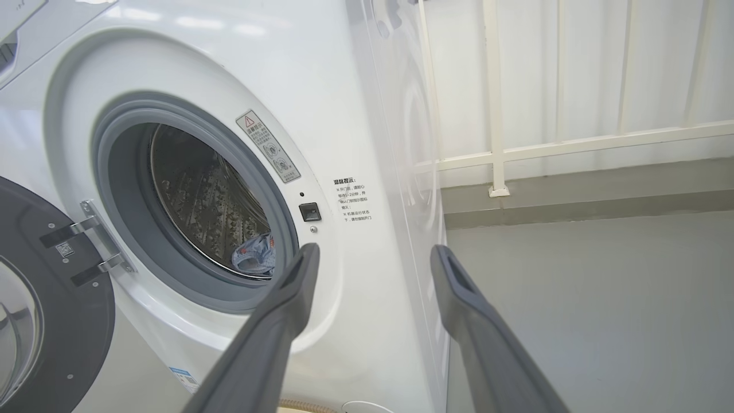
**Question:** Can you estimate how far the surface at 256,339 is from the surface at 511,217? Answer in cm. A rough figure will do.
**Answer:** 110 centimeters.

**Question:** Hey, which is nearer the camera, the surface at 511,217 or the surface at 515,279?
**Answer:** The surface at 515,279.

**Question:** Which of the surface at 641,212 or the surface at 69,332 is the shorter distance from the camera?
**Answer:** The surface at 69,332.

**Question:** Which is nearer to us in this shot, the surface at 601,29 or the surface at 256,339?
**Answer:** The surface at 256,339.

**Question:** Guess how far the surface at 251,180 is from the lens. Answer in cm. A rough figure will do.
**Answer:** 32 centimeters.

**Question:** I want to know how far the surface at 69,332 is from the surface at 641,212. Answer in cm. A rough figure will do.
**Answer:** 146 centimeters.

